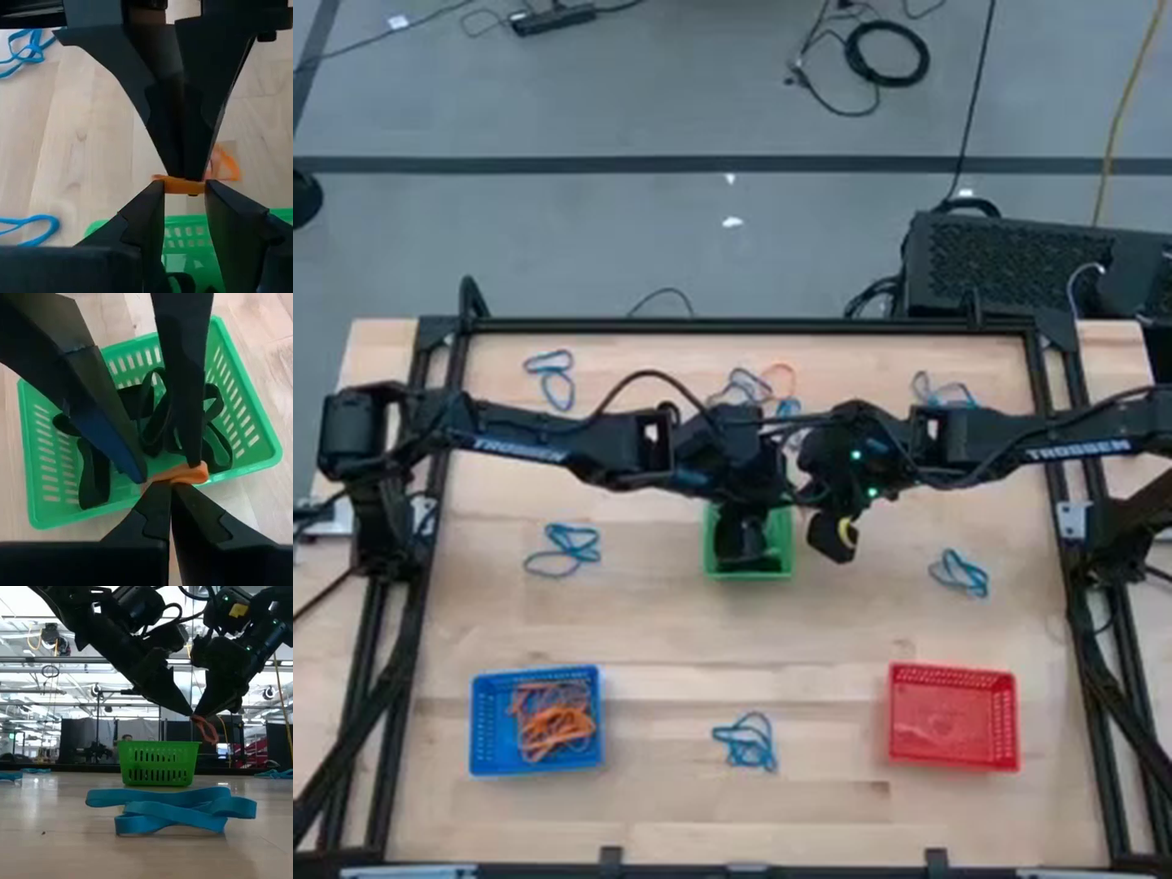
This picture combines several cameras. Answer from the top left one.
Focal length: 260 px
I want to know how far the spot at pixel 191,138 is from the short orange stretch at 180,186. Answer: The distance separating the spot at pixel 191,138 and the short orange stretch at 180,186 is roughly 0.9 inches.
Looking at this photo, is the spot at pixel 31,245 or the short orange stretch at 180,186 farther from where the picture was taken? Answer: From the camera's viewpoint, the farther of the spot at pixel 31,245 and the short orange stretch at 180,186 is the spot at pixel 31,245.
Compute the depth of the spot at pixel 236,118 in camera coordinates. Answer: The depth of the spot at pixel 236,118 is 9.5 inches.
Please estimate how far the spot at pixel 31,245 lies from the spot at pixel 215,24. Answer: Taking depth into account, the spot at pixel 31,245 and the spot at pixel 215,24 are 8.6 inches apart.
